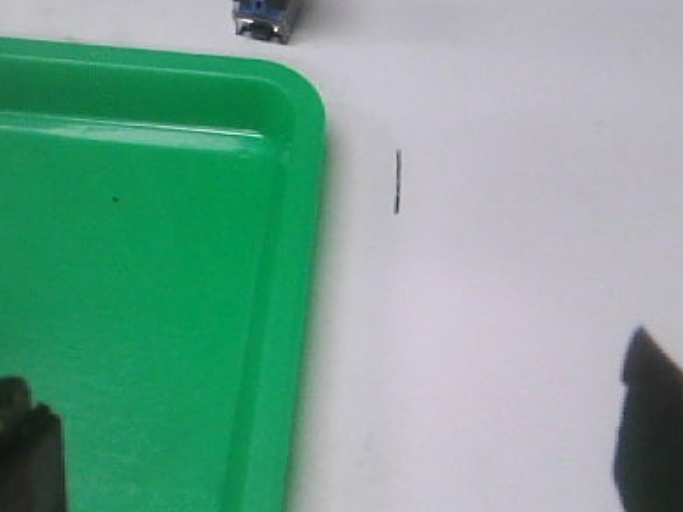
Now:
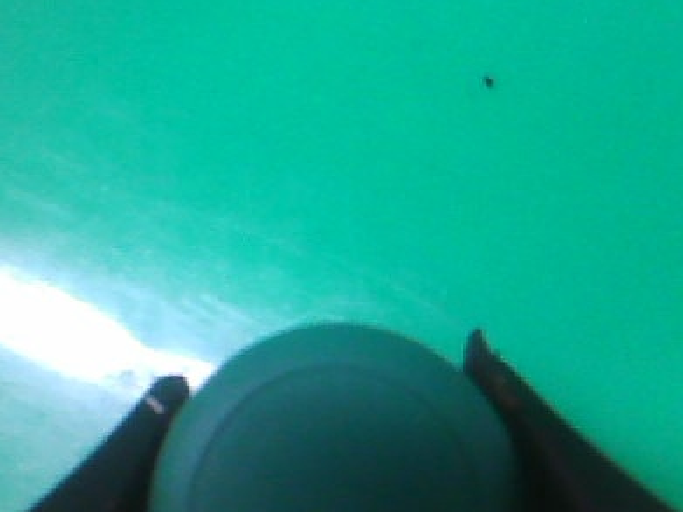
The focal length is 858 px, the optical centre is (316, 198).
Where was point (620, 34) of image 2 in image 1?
[179, 167]
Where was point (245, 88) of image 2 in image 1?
[0, 223]
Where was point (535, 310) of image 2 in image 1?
[151, 286]
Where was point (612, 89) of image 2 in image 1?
[177, 190]
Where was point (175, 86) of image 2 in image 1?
out of view
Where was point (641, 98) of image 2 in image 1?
[191, 191]
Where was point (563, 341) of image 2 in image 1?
[165, 295]
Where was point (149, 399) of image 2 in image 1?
on the gripper
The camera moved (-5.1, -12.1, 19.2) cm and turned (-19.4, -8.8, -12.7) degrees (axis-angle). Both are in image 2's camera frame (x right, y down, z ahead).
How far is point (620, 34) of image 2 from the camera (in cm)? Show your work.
In image 1: (179, 167)
Lens distortion: small
With the camera's turn undone = (179, 167) rotated by (19.4, 8.8, 12.7) degrees = (351, -153)
Disparity in x = 351 - 620 = -269 px
Pixels from centre = 351 - 316 = 35 px
Depth = (focal length × move right - pixels from centre × move ahead) / disparity = (858 × (-5.1) - 35 × 19.2) / (-269) = (-4375.8 - 672) / (-269) = -5047.8 / (-269) = 18.8 cm
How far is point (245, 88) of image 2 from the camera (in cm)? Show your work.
In image 1: (0, 223)
Lens distortion: small
With the camera's turn undone = (0, 223) rotated by (19.4, 8.8, 12.7) degrees = (163, -128)
Disparity in y = -128 - 88 = -216 px
Pixels from centre = -128 - 198 = -326 px
Depth = (focal length × move down - pixels from centre × move ahead) / disparity = (858 × (-12.1) - (-326) × 19.2) / (-216) = (-10381.8 - (-6259.2)) / (-216) = -4122.6 / (-216) = 19.1 cm
